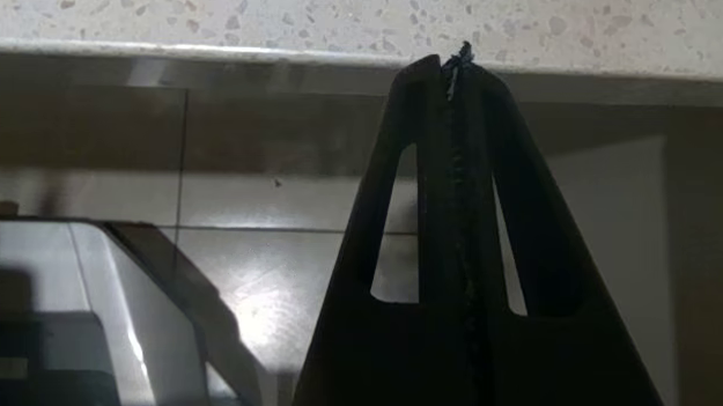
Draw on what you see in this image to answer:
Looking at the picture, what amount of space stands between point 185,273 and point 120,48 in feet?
2.803

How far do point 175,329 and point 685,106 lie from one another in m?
0.643

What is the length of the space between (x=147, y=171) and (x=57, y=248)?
279 millimetres

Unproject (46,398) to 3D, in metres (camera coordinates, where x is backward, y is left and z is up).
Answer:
(-0.788, 0.319, -0.196)

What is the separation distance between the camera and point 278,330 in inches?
41.90

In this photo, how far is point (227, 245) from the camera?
106.3 cm

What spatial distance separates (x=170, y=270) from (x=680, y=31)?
0.878 metres

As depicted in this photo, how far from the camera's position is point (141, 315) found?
31.43 inches

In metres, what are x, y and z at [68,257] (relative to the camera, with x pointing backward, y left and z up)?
(-0.798, 0.306, -0.055)

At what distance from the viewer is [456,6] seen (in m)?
0.222

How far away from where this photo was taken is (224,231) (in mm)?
1064

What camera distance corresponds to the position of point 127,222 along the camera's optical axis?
104.1 centimetres

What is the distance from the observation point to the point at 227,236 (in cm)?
106.4

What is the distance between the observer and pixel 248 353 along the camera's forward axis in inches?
41.59

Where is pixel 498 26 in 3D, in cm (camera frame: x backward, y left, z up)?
(-22.3, -4.1, 5.4)

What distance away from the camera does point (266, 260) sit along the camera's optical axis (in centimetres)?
106.8

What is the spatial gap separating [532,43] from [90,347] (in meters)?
0.687
